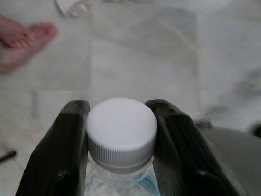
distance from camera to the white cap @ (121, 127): 78 mm.
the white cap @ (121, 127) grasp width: 24 mm.
